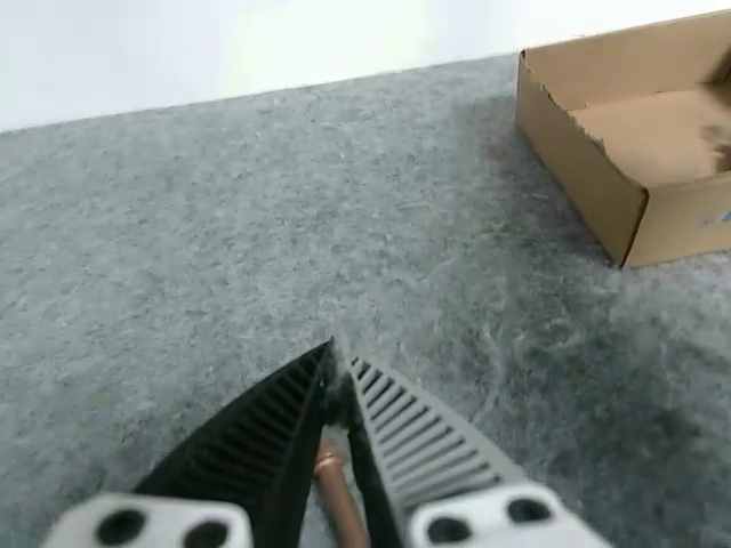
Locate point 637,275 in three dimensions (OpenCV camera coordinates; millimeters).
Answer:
(134, 1, 254)

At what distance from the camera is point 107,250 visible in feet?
1.05

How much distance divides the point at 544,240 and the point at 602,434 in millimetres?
110

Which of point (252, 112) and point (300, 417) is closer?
point (300, 417)

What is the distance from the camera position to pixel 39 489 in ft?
0.72

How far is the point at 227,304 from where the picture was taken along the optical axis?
0.27 meters

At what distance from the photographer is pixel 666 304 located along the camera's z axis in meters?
0.24

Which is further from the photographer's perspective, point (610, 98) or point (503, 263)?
point (610, 98)

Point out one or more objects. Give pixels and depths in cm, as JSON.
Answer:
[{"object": "bolt", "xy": [331, 491], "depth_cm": 19.3}, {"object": "box", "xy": [577, 172], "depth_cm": 27.8}]

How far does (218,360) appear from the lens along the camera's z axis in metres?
0.25

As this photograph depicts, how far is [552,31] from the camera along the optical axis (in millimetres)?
419

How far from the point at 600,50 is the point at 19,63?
1.425 feet

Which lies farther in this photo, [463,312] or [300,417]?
[463,312]

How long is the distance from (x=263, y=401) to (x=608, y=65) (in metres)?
0.33

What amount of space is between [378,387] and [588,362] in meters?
0.15

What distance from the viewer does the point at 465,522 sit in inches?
2.78

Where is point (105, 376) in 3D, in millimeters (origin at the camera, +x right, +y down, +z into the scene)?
(-127, 50, 254)

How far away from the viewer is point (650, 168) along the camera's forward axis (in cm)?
30.5
